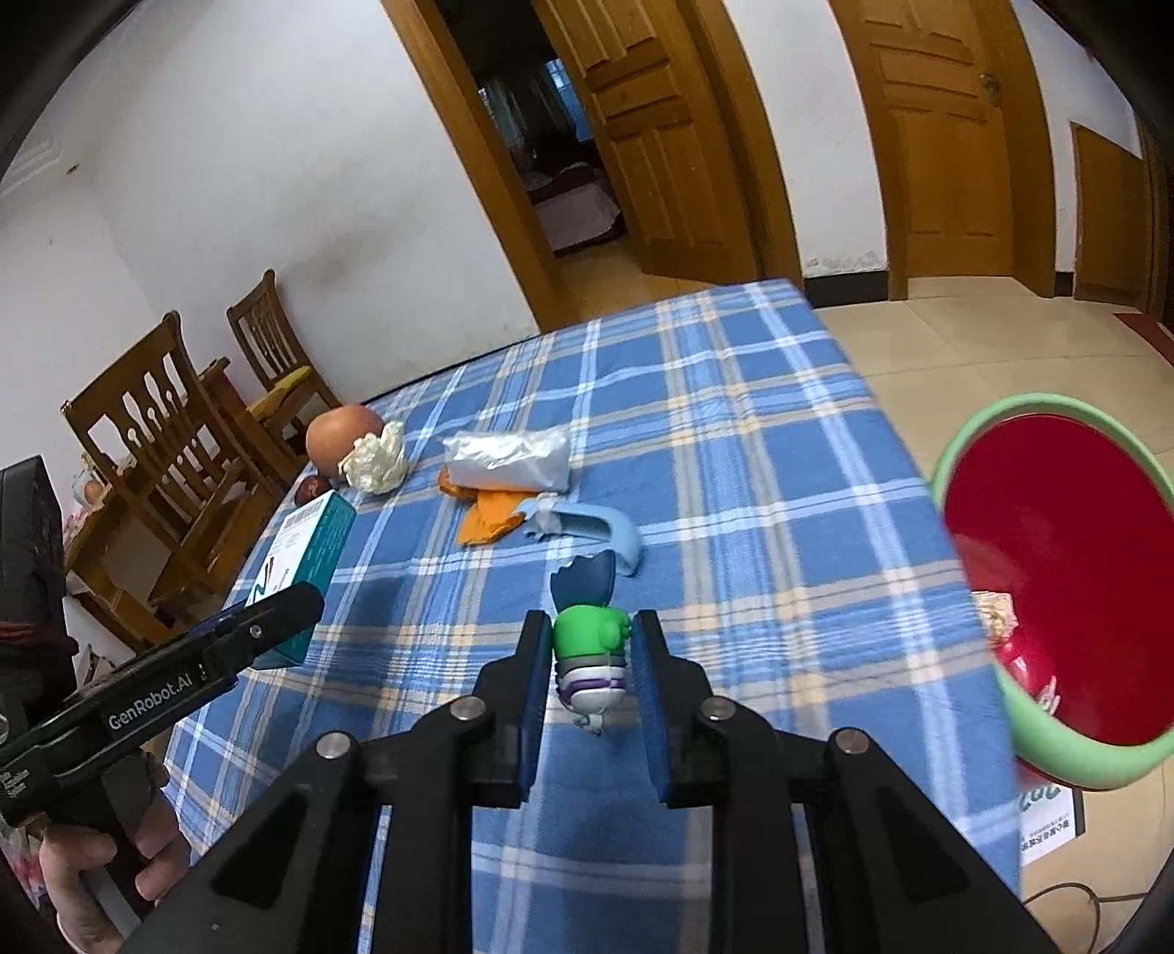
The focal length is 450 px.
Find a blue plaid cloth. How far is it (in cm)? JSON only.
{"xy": [800, 568], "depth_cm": 17.2}
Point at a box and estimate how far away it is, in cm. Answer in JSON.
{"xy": [307, 544], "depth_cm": 17.6}
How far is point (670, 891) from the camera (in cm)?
10.6
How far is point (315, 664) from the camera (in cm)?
23.2
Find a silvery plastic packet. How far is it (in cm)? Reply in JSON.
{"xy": [523, 459], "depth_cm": 23.6}
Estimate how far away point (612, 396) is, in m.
0.307
